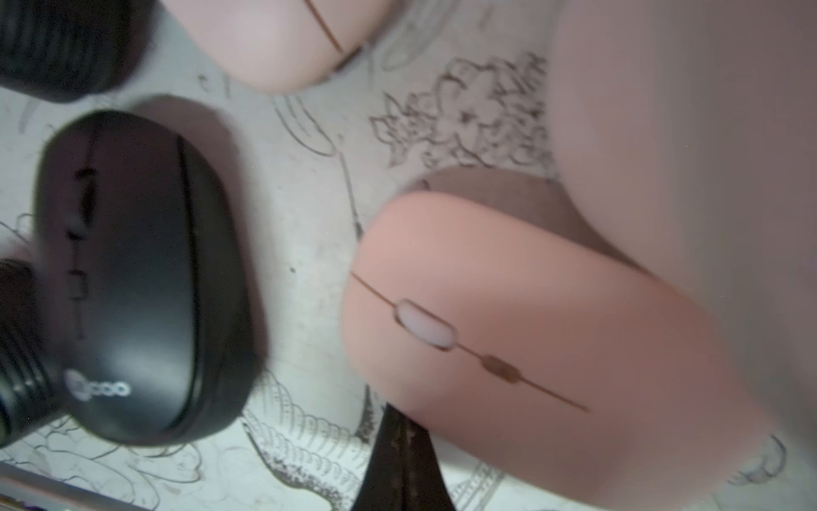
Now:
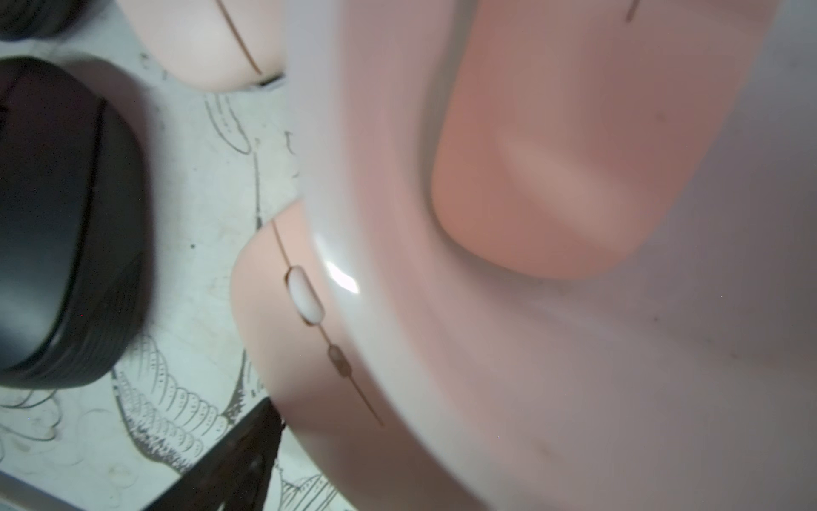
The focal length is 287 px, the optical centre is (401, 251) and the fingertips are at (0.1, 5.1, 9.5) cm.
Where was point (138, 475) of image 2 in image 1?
[283, 503]
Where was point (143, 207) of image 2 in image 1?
[236, 241]
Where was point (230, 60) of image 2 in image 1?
[307, 46]
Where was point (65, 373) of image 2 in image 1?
[207, 422]
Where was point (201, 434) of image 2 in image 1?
[336, 457]
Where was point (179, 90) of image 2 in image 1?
[246, 105]
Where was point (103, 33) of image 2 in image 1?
[158, 65]
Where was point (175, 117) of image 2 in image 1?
[248, 135]
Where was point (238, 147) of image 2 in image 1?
[321, 150]
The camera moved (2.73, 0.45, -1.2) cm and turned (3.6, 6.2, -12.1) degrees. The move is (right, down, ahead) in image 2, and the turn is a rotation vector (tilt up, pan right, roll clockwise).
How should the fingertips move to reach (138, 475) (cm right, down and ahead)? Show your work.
Same point in image 1: (283, 503)
Lens distortion: small, but non-square pixels can throw off triangulation
Depth by eye ≈ 11.9 cm
Right of the camera ≈ -10.9 cm
Down from the camera ≈ 8.7 cm
From the fingertips = (right, down, depth) - fingertips = (-10.9, 8.7, 11.9) - (0.1, 5.1, 9.5) = (-11.0, 3.6, 2.4) cm
Between the fingers? no
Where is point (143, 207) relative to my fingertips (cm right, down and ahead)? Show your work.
Same point in image 1: (236, 241)
Lens distortion: small
Corrected for the turn = (236, 241) rotated by (-3.6, -6.2, 12.1) degrees = (197, 219)
Disparity in x = 197 - 143 = 54 px
Pixels from centre = 197 - 401 = -204 px
Depth = (focal length · move right - pixels from centre · move ahead) / disparity = (287 · 2.73 - (-204) · (-1.2)) / 54 = (783.51 - 244.8) / 54 = 538.71 / 54 = 10.0 cm
Right of the camera = (x - centre x) · depth / focal length = (143 - 401) · 10.0 / 287 = -9.0 cm
Down from the camera = (y - centre y) · depth / focal length = (207 - 251) · 10.0 / 287 = -1.5 cm
From the fingertips = (right, down, depth) - fingertips = (-9.0, -1.5, 10.0) - (0.1, 5.1, 9.5) = (-9.1, -6.6, 0.5) cm
Between the fingers? no
